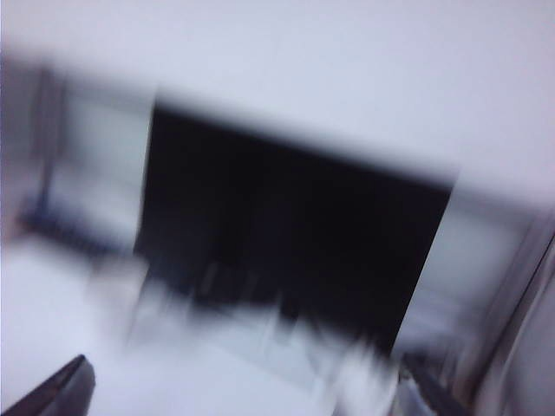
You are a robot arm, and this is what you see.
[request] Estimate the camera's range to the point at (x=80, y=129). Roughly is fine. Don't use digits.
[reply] One hundred five centimetres.
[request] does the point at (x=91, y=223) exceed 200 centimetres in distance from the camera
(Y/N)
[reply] N.
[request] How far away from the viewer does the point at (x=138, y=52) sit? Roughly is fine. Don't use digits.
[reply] Eighty-seven centimetres.
